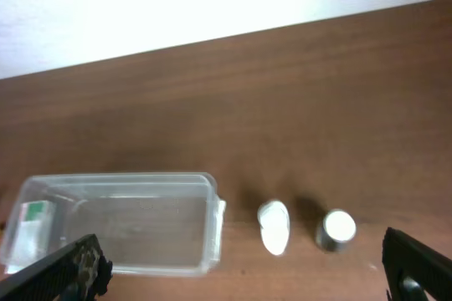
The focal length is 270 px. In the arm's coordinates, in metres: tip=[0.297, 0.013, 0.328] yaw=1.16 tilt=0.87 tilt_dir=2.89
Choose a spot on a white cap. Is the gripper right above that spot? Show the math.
White cap: pixel (273, 216)
Spot straight below the gripper: (275, 268)
Gap right in the image ~ 0.006 m
Gap up in the image ~ 0.052 m
Image right, in the arm's axes = (cos(yaw), sin(yaw)) = (cos(1.16), sin(1.16)) = (0.399, 0.917)
Image up, in the arm's axes = (-sin(yaw), cos(yaw)) = (-0.917, 0.399)
Move = gap right * image right + gap up * image up = 0.006 * (0.399, 0.917) + 0.052 * (-0.917, 0.399) = (-0.045, 0.026) m
New position = tip + move = (0.297, 0.013) + (-0.045, 0.026) = (0.252, 0.039) m
Distance to move = sqrt((-0.045)**2 + 0.026**2) = 0.052 m
Lined up (within 0.02 m)? 0.052 >= 0.02, so no
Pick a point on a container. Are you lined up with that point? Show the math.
Container: pixel (151, 213)
Spot straight below the gripper: (275, 268)
Gap right in the image ~ -0.209 m
Gap up in the image ~ 0.087 m
Image right, in the arm's axes = (cos(yaw), sin(yaw)) = (cos(1.16), sin(1.16)) = (0.399, 0.917)
Image up, in the arm's axes = (-sin(yaw), cos(yaw)) = (-0.917, 0.399)
Move = gap right * image right + gap up * image up = -0.209 * (0.399, 0.917) + 0.087 * (-0.917, 0.399) = (-0.163, -0.157) m
New position = tip + move = (0.297, 0.013) + (-0.163, -0.157) = (0.134, -0.144) m
Distance to move = sqrt((-0.163)**2 + (-0.157)**2) = 0.226 m
Lined up (within 0.02 m)? 0.226 >= 0.02, so no
